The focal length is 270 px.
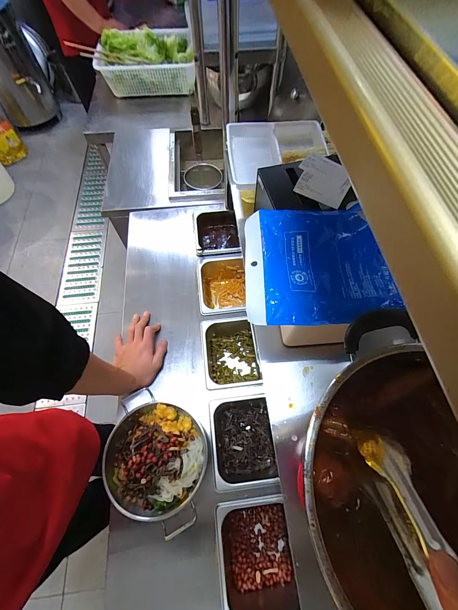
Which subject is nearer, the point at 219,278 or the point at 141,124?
the point at 219,278

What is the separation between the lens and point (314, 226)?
39.6 centimetres

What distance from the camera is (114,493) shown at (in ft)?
1.54

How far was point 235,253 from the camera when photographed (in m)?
0.77

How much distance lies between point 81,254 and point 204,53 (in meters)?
1.32

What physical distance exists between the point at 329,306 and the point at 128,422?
17.52 inches

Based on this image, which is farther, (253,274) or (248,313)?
(253,274)

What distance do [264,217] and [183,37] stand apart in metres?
1.36

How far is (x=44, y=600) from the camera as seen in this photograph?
98.6 cm

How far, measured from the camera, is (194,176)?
3.287 feet

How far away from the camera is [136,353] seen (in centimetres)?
61.4

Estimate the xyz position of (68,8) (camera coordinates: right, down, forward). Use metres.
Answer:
(-0.843, -1.559, 1.394)

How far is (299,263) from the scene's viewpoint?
379mm

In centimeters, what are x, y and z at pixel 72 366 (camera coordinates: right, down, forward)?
(-22.9, 9.0, 38.9)

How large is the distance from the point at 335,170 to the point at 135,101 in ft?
3.94

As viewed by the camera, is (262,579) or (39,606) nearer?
(262,579)

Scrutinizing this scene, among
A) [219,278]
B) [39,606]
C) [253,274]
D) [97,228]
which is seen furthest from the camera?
[97,228]

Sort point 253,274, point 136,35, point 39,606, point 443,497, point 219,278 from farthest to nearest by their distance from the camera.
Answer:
point 136,35 > point 39,606 > point 219,278 > point 253,274 > point 443,497

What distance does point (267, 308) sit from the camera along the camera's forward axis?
1.150 ft

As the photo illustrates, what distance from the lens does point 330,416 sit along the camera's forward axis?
280 millimetres

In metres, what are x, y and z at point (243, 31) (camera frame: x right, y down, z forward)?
(0.051, -0.960, 0.932)

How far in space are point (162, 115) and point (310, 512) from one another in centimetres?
135.1

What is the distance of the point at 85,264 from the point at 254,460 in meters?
1.60
